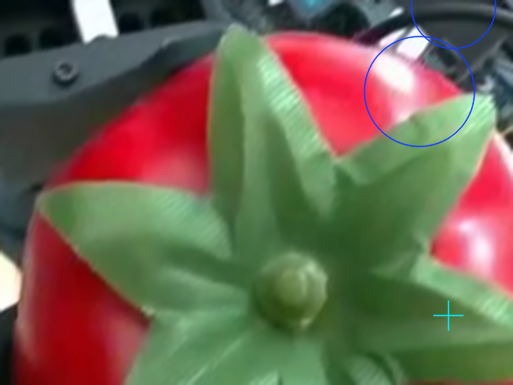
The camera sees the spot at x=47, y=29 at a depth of 18.0 centimeters.
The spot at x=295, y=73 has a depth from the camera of 8.0 centimeters.
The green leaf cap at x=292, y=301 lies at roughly 7.1 centimeters from the camera.
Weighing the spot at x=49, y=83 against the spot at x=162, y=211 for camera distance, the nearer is the spot at x=162, y=211.
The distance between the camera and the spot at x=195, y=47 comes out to 16.3 centimeters.
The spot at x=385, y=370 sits 7.2 centimeters from the camera.
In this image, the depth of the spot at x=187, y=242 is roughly 7.3 centimeters.
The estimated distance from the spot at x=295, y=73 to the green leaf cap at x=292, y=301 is 2.5 centimeters.
